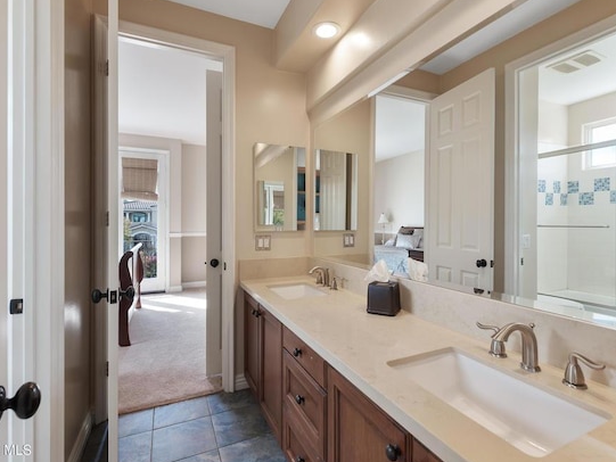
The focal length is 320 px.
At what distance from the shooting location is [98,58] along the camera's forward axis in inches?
74.3

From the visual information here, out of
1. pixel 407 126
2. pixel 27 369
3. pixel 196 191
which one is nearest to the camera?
pixel 27 369

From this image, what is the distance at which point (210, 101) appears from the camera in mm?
2486

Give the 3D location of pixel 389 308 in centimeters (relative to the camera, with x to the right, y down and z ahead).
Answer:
(40, 38, 152)

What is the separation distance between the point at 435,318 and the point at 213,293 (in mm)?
1737

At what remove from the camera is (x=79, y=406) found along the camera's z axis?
68.9 inches

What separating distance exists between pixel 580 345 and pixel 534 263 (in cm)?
29

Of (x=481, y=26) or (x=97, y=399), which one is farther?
(x=97, y=399)

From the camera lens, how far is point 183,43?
2169 mm

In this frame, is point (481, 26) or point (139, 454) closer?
point (481, 26)

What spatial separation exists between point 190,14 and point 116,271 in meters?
1.86

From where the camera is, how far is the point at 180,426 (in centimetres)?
199

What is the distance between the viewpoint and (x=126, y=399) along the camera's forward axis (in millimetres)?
2279

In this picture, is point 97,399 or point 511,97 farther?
point 97,399

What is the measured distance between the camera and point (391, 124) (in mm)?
1786

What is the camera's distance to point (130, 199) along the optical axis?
18.1ft

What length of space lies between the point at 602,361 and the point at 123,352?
3508mm

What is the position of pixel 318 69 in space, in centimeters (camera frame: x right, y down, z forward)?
(8, -120, 235)

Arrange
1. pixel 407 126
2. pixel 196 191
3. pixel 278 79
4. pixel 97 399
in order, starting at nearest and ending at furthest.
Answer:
pixel 407 126 < pixel 97 399 < pixel 278 79 < pixel 196 191

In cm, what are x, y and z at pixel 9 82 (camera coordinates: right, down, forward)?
(-96, -48, 103)

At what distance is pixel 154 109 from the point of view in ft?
13.8

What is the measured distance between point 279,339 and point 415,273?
782 mm

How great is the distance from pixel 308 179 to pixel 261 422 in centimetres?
175
